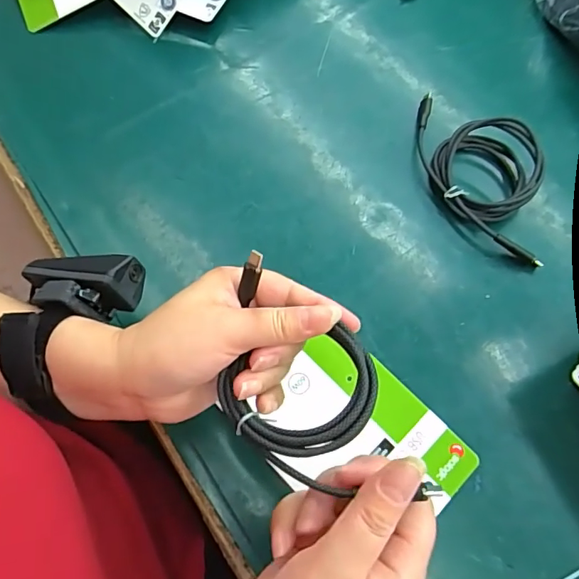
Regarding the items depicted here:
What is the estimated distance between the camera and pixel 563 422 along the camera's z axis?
1.050 feet

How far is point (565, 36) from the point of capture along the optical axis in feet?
1.46

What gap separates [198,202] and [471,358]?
0.23m

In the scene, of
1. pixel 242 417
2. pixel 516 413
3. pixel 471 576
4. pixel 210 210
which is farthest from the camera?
pixel 210 210

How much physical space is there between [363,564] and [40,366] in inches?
7.42

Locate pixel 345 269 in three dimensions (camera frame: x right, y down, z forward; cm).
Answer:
(4.1, -1.5, 35.9)

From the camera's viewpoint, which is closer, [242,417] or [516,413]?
[242,417]

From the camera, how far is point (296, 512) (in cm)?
23.8

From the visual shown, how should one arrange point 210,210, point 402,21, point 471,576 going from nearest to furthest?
point 471,576, point 210,210, point 402,21

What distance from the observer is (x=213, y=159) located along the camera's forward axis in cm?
39.9

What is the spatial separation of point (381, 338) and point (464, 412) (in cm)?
7.3

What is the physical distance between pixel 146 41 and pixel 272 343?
35.1 centimetres

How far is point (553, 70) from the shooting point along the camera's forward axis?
1.471ft

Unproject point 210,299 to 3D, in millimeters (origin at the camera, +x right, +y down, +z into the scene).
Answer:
(-41, 5, 256)

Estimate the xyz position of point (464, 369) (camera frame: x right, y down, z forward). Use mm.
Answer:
(121, 55, 335)

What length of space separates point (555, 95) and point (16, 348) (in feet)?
1.58

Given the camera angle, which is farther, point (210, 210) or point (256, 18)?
point (256, 18)

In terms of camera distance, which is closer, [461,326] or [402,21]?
[461,326]

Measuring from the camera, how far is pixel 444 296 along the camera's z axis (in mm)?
354

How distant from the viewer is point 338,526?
0.682 feet

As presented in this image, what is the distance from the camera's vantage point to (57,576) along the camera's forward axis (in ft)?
0.71

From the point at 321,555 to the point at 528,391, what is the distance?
20.0 centimetres

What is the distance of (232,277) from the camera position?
0.885 ft
